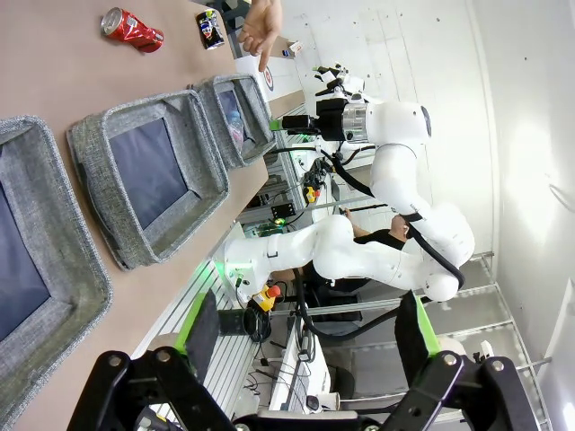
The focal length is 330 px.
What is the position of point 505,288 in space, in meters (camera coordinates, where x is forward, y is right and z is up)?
(2.880, 2.244, -0.723)

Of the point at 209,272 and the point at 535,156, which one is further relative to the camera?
the point at 535,156

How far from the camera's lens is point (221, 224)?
0.75 meters

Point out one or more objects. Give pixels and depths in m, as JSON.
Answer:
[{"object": "red can", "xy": [132, 29], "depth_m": 0.440}, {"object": "dark can", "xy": [209, 29], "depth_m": 0.748}]

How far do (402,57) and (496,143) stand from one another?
1.30m

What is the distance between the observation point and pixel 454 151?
3089 mm

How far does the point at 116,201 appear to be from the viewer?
1.220ft

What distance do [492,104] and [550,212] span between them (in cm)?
134.0

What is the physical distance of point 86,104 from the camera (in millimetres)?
397

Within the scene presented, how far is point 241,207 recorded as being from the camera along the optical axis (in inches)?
34.15

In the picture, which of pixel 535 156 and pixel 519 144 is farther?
pixel 519 144

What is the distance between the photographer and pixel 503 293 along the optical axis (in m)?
2.93

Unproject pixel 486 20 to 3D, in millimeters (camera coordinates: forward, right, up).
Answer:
(2282, 1842, 1897)

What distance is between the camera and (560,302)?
1.84m

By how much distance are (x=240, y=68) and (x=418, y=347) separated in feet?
5.83

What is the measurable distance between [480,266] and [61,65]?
13.192ft

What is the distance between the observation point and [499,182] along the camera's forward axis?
2925 mm
